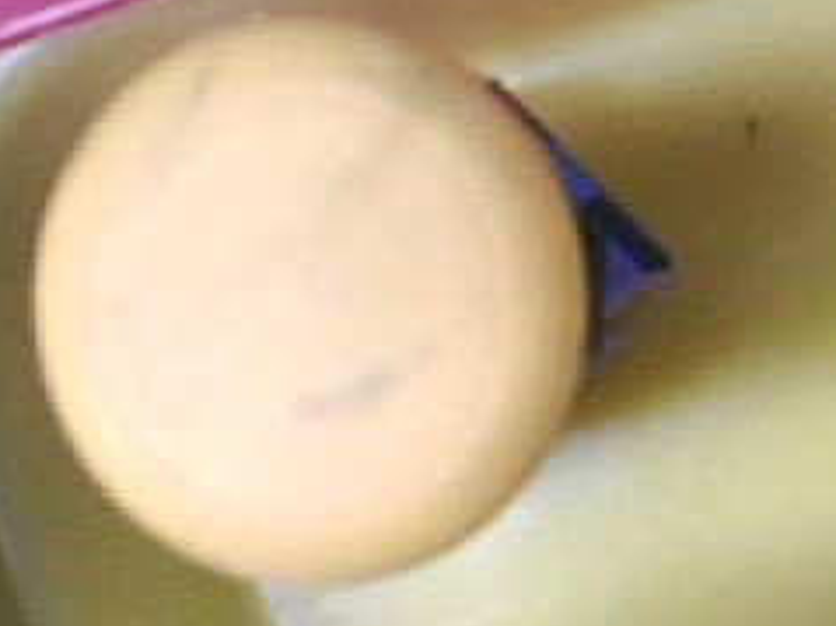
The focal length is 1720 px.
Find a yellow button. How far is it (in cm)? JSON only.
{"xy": [313, 281], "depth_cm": 11.4}
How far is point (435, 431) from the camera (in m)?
0.115
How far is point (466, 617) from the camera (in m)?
0.196
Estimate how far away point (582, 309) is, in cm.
11.6
